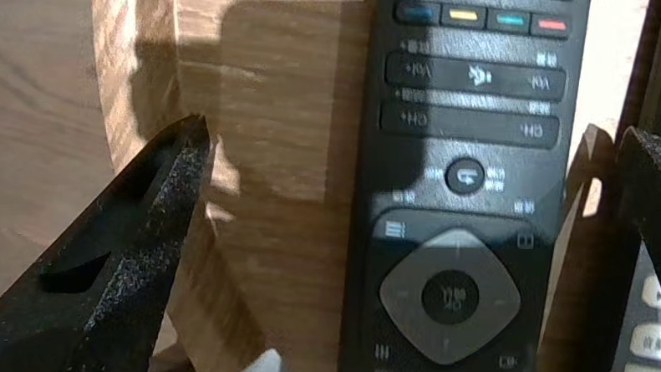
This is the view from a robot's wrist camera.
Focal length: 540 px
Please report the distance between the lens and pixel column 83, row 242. around 3.4 in
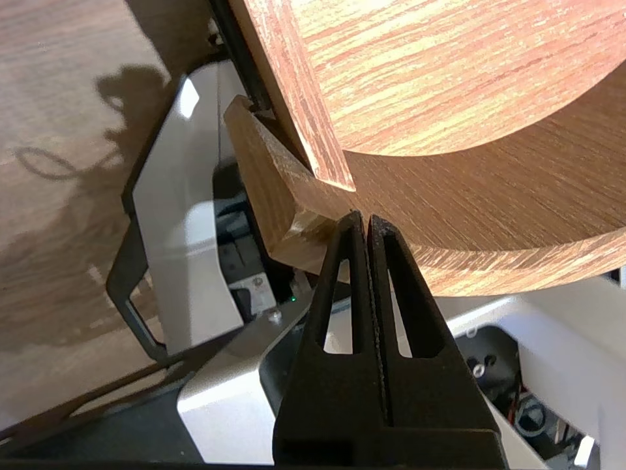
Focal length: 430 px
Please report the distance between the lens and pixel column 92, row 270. around 30.4 in
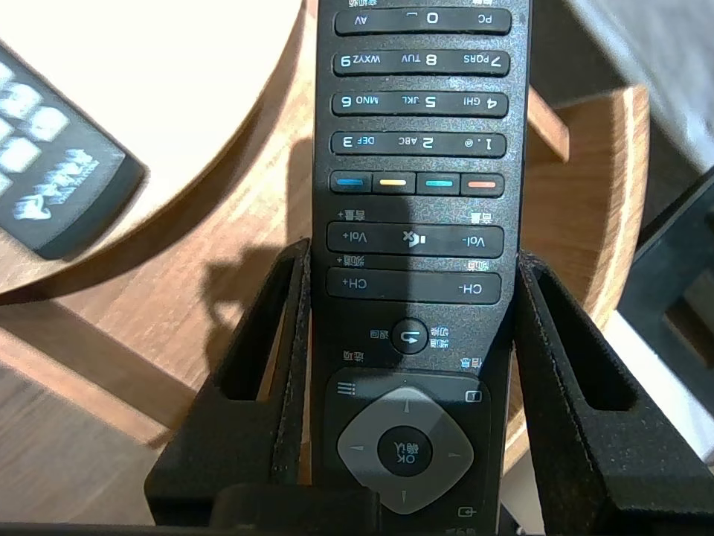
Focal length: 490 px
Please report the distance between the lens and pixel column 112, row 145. around 6.7 in
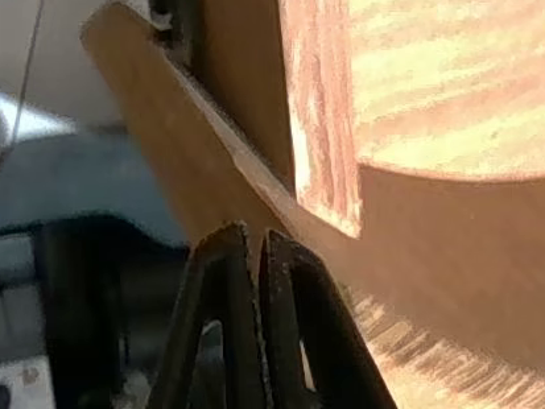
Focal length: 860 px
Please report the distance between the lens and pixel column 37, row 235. around 22.2 in
